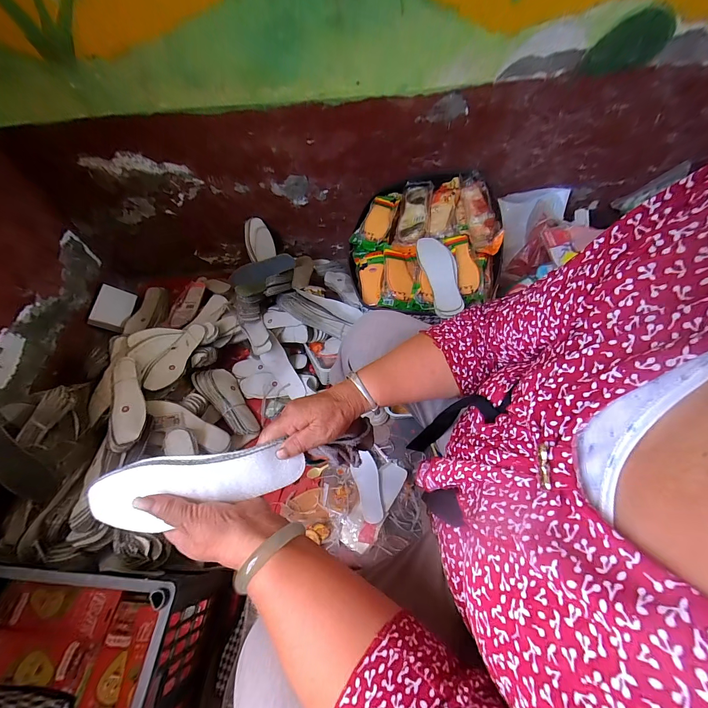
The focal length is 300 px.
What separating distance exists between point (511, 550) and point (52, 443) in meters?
0.975

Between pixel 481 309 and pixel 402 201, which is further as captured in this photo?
pixel 402 201

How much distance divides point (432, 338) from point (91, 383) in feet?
3.225

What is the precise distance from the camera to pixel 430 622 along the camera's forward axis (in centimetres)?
31.3

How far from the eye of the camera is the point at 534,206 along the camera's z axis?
973 millimetres

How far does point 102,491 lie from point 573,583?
40.0 cm

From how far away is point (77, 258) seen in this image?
1021 millimetres

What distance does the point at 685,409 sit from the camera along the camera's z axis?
153mm

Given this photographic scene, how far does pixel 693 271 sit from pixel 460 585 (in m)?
0.303

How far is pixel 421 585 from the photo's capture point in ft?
1.154

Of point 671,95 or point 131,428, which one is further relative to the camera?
point 671,95

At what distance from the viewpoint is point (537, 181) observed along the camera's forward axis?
0.998 meters

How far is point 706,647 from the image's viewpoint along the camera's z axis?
11.6 cm

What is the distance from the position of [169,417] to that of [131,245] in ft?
2.337

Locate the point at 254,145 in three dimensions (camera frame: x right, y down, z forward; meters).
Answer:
(-0.282, -0.594, 0.864)

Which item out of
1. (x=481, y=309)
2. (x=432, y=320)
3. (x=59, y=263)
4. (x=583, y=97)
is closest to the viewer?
(x=481, y=309)

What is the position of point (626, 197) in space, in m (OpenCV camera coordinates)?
(0.978, -0.561, 1.087)

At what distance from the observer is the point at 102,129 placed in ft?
2.601

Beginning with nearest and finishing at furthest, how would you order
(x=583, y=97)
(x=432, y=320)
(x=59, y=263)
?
(x=432, y=320)
(x=583, y=97)
(x=59, y=263)

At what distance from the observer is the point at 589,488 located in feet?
0.618

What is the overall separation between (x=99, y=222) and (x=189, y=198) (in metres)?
0.322

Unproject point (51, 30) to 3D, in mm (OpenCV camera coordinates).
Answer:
(-642, -686, 643)
